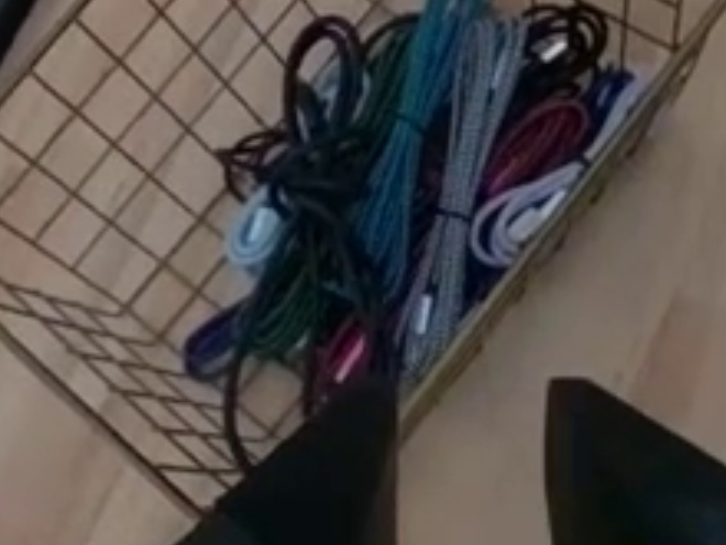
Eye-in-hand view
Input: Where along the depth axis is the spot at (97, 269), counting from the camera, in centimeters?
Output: 54.1 centimeters.
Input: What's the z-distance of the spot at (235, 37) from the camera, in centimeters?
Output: 56.5 centimeters or so.
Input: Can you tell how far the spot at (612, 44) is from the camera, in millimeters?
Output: Close to 507 millimeters.
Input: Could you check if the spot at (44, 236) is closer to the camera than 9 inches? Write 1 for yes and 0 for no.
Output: 0
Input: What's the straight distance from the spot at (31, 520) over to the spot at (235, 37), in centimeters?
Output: My estimate is 26.3 centimeters.
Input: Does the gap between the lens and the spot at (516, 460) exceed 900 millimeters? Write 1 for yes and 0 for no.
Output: 0
